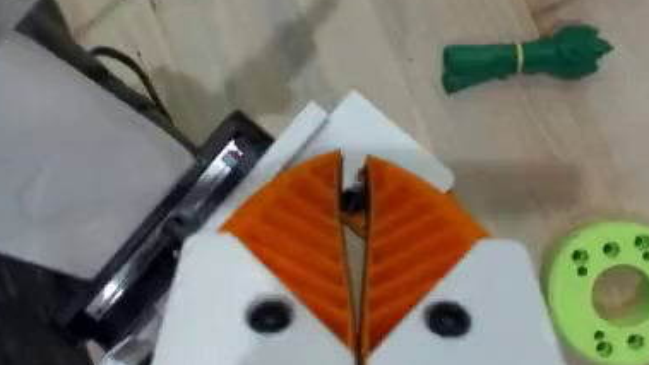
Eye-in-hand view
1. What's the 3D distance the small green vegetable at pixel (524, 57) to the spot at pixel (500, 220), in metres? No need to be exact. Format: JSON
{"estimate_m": 0.10}
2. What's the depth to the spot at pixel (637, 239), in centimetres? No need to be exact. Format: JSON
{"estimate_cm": 38}
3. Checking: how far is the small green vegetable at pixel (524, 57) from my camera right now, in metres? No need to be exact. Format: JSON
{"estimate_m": 0.37}
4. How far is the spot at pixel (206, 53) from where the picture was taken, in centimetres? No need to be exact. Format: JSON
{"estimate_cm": 42}
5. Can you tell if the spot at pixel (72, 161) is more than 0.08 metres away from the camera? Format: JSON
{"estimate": true}
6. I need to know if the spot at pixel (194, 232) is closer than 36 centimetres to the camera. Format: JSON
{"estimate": true}
